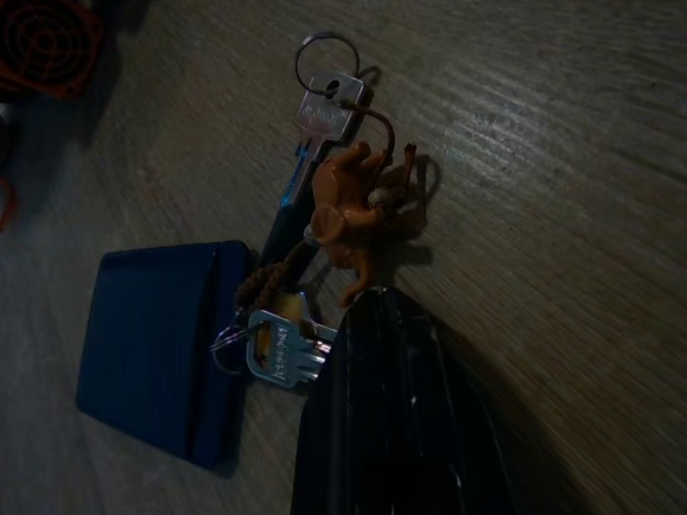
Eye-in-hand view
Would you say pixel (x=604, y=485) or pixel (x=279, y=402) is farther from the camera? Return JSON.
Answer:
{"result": "pixel (x=279, y=402)"}
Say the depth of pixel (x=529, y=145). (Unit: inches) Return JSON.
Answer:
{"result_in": 3.8}
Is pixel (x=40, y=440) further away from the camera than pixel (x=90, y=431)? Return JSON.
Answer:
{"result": true}
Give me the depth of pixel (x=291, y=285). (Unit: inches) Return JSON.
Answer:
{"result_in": 5.4}
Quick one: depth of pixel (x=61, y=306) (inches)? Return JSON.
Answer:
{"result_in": 11.2}
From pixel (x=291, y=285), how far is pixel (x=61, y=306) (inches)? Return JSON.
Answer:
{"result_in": 8.5}
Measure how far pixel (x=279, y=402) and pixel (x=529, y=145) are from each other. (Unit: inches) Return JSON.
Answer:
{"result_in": 3.8}
